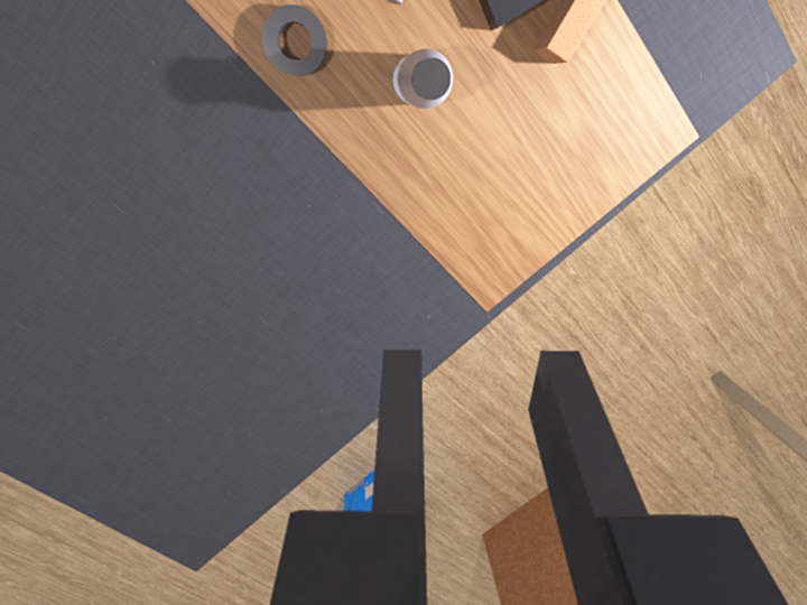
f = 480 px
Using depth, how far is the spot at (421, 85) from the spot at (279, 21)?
Roughly 17.2 centimeters.

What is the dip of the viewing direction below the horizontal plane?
Roughly 65 deg.

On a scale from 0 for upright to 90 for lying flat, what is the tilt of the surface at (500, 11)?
Roughly 89 deg.

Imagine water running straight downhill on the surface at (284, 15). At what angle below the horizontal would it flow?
Roughly 0 deg.

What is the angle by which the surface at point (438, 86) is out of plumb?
Roughly 90 deg.

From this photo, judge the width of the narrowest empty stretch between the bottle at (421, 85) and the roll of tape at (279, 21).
Roughly 6.7 centimeters.

